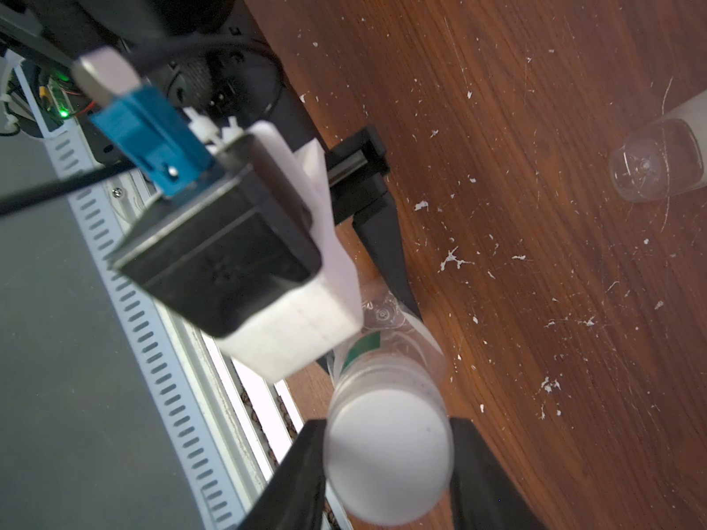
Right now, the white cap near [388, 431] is 1.6 cm from the gripper tips.
